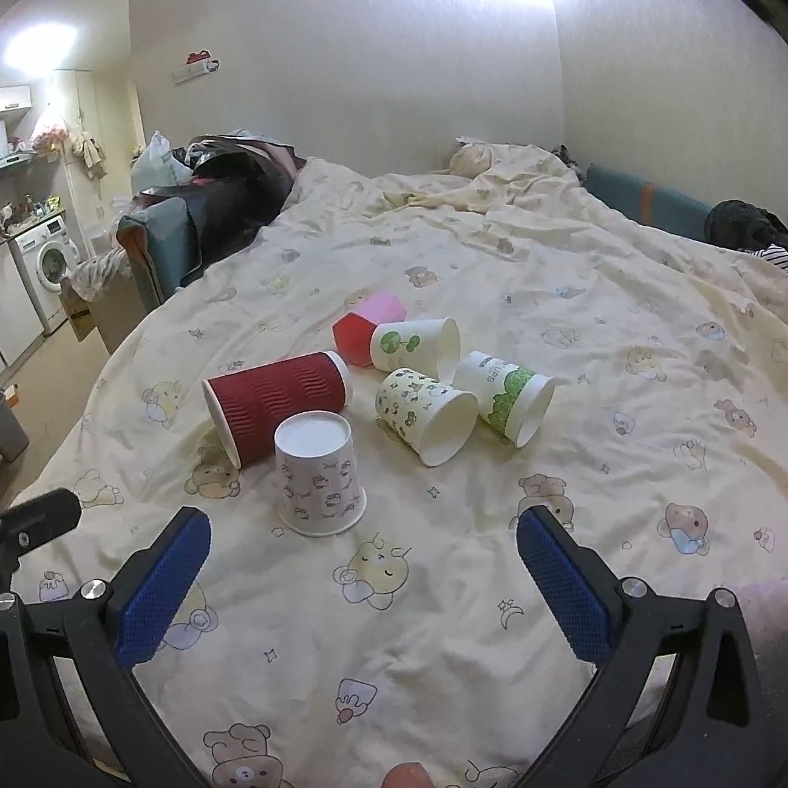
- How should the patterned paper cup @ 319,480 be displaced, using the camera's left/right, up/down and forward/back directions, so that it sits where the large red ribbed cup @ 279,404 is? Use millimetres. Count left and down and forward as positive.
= [+43, -50, +74]
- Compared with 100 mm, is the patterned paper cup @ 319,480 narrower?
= Yes.
